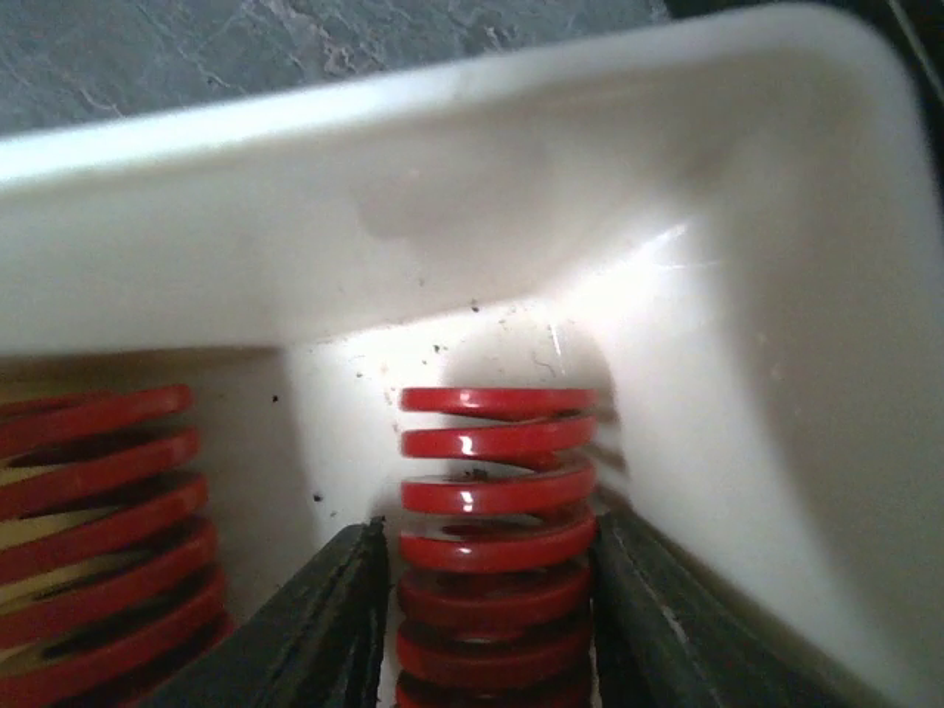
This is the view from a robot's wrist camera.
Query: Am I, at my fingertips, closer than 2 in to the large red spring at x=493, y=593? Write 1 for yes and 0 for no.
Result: 1
